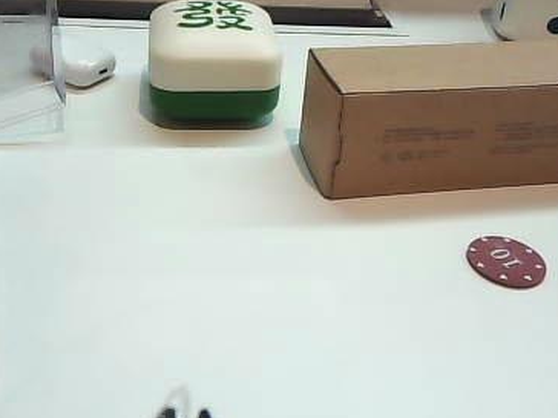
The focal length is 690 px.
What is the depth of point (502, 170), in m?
0.41
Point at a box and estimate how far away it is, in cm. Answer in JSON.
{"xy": [514, 115], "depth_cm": 39.3}
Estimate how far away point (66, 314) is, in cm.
31.0
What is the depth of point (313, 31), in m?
0.62
